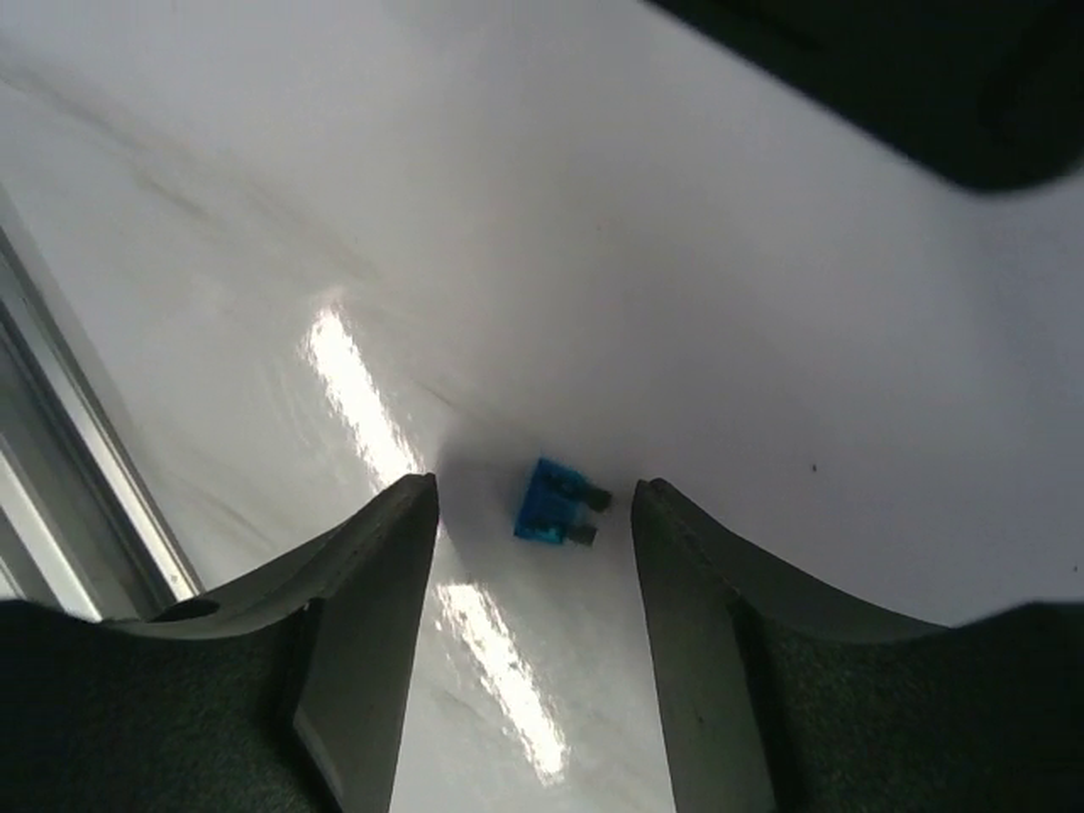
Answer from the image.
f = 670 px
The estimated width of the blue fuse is 1.5 centimeters.
